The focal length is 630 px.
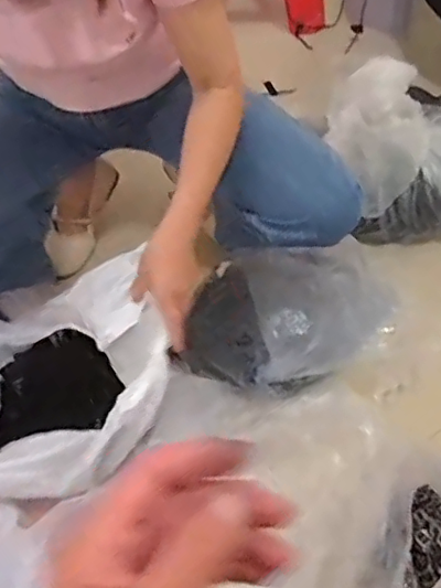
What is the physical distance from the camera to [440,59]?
1.40 meters

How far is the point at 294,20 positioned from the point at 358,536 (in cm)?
134.5

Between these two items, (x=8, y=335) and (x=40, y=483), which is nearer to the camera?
(x=40, y=483)

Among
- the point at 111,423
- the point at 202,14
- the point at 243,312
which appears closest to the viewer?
the point at 202,14

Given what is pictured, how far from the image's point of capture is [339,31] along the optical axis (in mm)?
1637

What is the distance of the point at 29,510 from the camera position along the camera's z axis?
879 mm

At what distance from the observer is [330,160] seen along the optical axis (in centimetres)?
81.5

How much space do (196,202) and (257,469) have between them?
35.9 centimetres

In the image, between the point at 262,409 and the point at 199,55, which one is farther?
the point at 262,409

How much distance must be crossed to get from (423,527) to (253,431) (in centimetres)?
26.0

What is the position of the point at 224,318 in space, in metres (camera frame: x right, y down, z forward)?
(0.010, 0.034, 0.924)

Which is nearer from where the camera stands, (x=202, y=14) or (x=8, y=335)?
(x=202, y=14)

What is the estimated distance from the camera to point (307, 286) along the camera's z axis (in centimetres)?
92.5

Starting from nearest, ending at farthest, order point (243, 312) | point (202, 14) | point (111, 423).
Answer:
point (202, 14) < point (111, 423) < point (243, 312)

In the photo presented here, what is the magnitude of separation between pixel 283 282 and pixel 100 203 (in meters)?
0.48

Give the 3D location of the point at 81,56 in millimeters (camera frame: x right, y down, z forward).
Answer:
(-165, -289, 782)

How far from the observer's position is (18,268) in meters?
1.10

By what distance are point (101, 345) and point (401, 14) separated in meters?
1.12

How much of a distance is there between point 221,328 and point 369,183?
14.78 inches

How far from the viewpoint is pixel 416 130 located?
1047 millimetres

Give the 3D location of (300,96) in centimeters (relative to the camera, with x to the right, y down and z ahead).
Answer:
(16.6, -40.7, 126.0)

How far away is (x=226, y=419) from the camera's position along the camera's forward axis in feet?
2.97

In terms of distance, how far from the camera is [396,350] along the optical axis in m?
0.96
